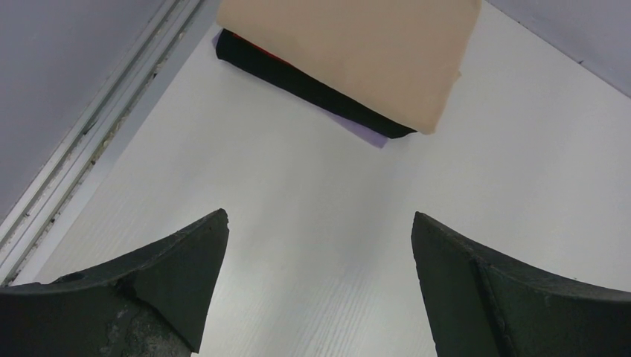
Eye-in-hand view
<question>the tan t-shirt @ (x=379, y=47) less than 10 cm from the end effector fingertips
(Y/N)</question>
<answer>N</answer>
